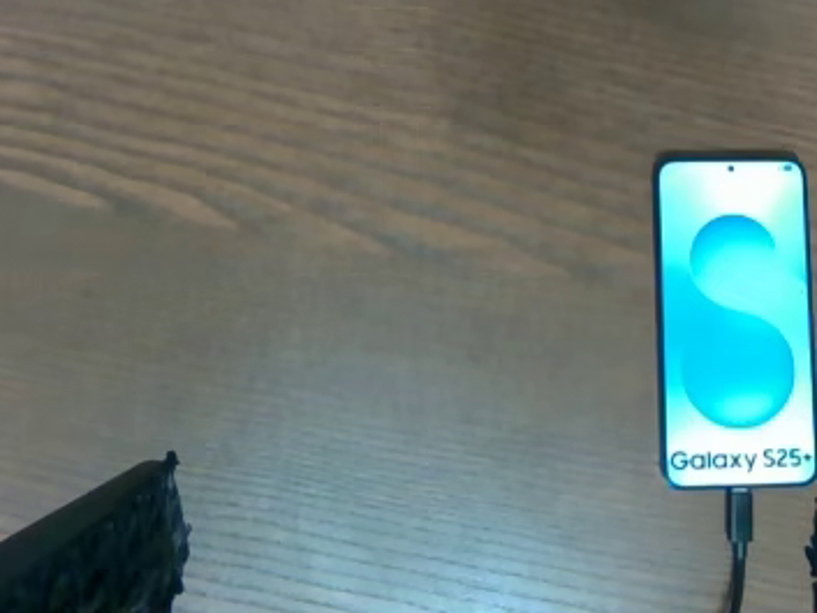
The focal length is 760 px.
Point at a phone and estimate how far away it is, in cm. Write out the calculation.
Location: (737, 318)
Endpoints: (730, 154), (740, 484)
Size in pixels = sqrt((740 - 730)^2 + (484 - 154)^2) = 330 px
Actual size ≈ 15.9 cm
Distance = focal length * actual size / size in pixels = 760 * 15.9 / 330 = 36.6 cm
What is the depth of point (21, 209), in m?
0.352
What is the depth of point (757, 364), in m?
0.359
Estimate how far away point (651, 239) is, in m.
0.370
